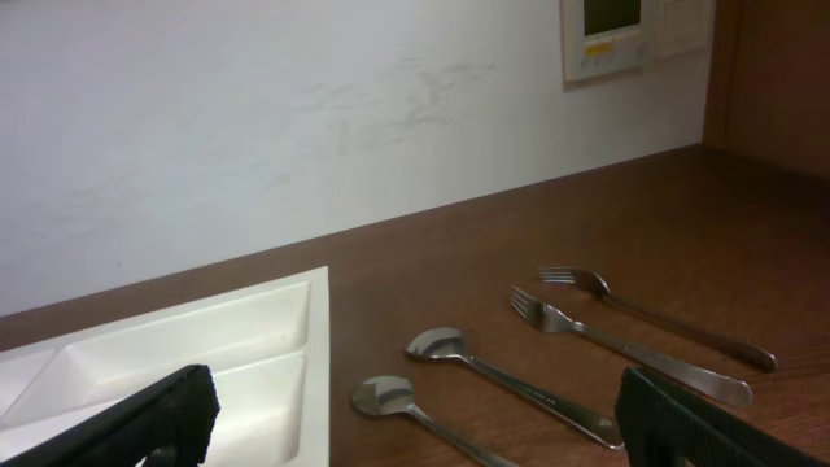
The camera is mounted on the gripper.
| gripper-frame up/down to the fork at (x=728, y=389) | down 13.8cm |
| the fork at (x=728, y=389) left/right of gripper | right |
